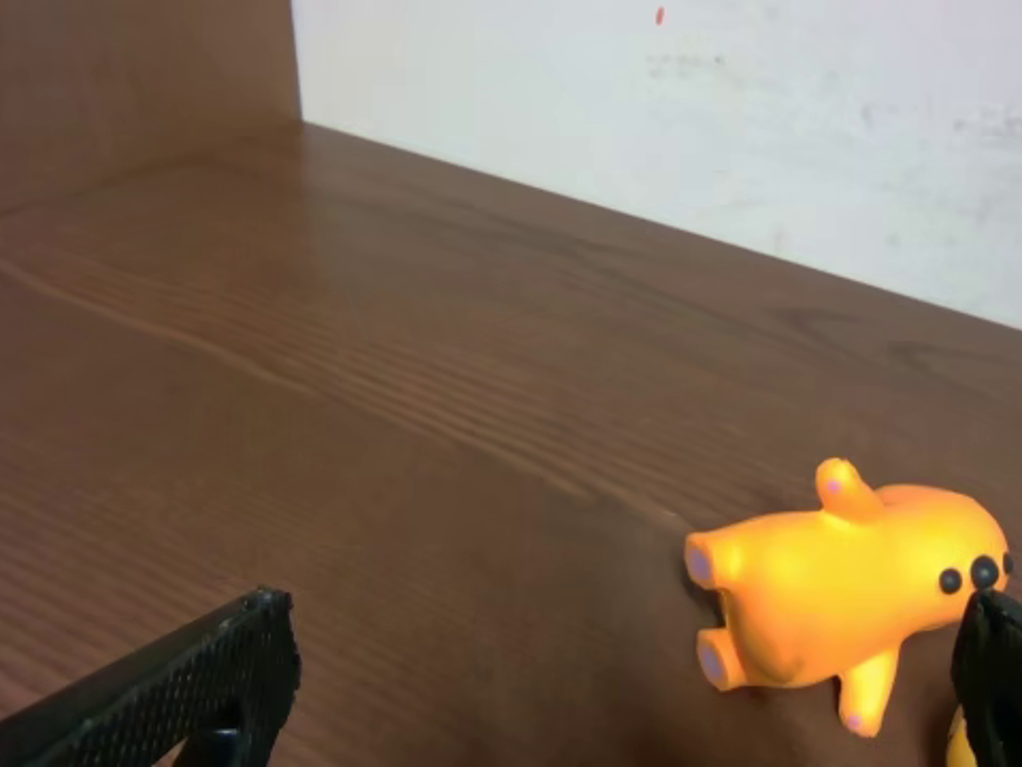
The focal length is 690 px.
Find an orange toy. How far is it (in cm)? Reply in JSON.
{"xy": [846, 576], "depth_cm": 24.5}
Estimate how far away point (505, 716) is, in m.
0.248
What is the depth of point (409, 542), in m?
0.304
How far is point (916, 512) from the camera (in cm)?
26.9
